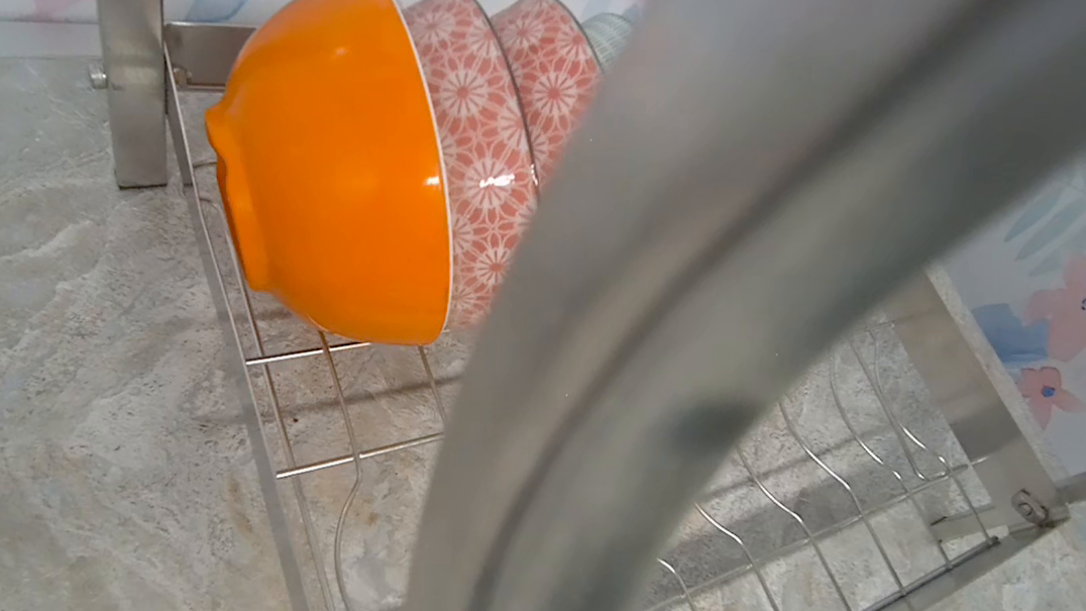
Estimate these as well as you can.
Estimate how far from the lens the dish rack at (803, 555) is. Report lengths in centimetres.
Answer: Around 35.5 centimetres.
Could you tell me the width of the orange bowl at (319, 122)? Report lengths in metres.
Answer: Around 0.067 metres.
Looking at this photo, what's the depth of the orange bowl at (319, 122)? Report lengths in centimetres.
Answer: Around 18.6 centimetres.
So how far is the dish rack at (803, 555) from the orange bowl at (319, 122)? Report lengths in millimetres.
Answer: Around 313 millimetres.
